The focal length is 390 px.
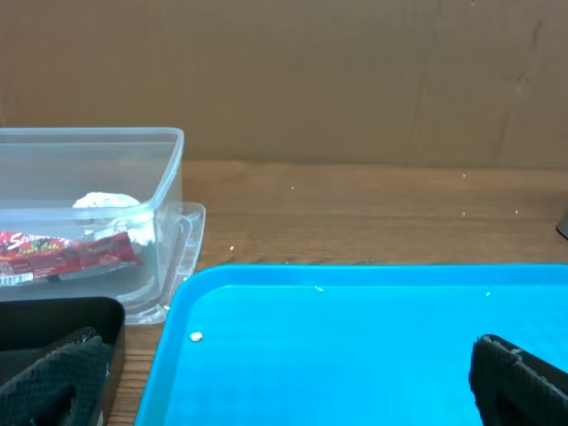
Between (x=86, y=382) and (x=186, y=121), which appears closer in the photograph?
(x=86, y=382)

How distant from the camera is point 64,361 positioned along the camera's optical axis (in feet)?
0.259

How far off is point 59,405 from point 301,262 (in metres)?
0.320

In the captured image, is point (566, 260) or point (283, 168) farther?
point (283, 168)

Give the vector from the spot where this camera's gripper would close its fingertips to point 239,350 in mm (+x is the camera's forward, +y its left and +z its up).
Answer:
(200, 34, -72)

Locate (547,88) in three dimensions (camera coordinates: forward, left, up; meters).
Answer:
(0.550, -0.384, 0.182)

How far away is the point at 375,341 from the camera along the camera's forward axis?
0.307 metres

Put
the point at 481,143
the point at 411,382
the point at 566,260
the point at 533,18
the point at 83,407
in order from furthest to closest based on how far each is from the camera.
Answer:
the point at 481,143 > the point at 533,18 > the point at 566,260 > the point at 411,382 > the point at 83,407

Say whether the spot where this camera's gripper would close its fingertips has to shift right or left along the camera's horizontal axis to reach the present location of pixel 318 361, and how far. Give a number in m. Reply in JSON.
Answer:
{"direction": "right", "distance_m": 0.026}

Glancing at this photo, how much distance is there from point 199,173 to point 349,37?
0.284m

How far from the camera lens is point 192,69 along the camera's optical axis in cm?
55.0

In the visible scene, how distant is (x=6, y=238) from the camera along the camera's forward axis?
0.305 metres

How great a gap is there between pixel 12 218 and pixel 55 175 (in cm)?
18.3

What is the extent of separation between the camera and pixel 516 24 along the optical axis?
50.9 cm

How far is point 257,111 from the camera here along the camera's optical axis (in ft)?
1.901

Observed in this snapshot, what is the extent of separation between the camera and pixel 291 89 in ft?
1.839

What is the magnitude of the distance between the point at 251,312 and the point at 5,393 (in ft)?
0.896

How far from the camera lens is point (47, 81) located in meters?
0.567

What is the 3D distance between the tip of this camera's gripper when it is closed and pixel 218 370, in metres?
0.207

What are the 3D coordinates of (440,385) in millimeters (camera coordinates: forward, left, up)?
(273, -113, -124)

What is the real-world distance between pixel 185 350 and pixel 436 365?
0.191 metres

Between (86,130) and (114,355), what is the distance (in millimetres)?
257

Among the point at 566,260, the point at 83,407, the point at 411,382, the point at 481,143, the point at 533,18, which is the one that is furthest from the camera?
the point at 481,143

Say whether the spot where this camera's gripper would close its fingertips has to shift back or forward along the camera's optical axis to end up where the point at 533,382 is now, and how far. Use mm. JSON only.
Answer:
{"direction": "back", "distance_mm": 23}

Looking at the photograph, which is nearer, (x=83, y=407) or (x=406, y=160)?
(x=83, y=407)

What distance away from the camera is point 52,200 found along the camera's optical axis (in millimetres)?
457

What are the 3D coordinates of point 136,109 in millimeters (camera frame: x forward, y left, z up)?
(583, 223, 157)
